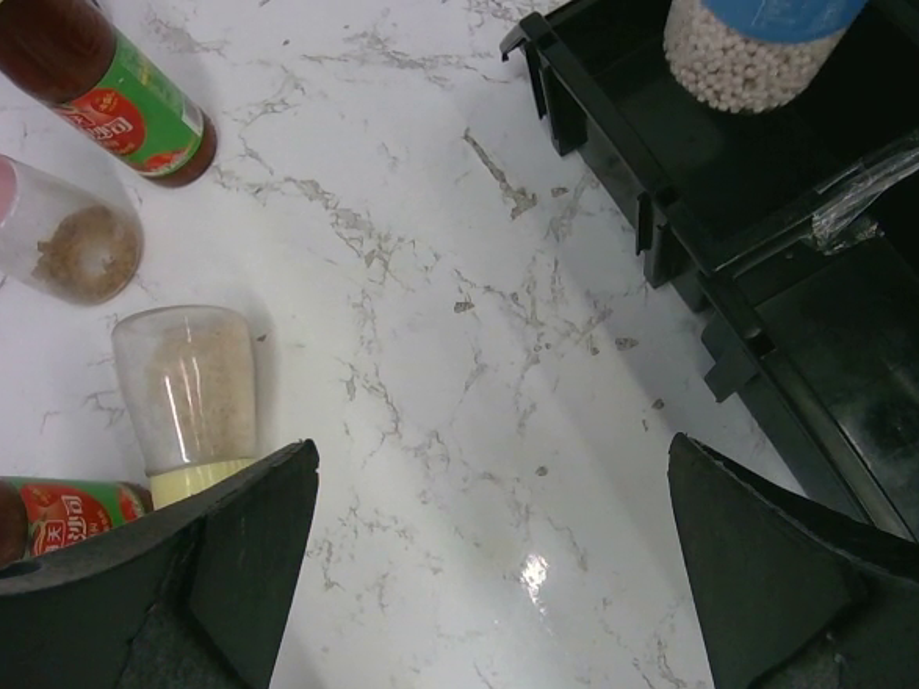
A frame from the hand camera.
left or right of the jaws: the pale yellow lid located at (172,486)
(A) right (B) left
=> B
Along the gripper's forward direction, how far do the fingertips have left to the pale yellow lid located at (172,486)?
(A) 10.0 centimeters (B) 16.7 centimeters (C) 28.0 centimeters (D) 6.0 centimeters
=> D
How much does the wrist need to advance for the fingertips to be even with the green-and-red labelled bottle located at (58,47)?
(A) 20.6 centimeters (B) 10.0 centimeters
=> A
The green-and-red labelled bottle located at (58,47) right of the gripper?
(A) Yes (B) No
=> B
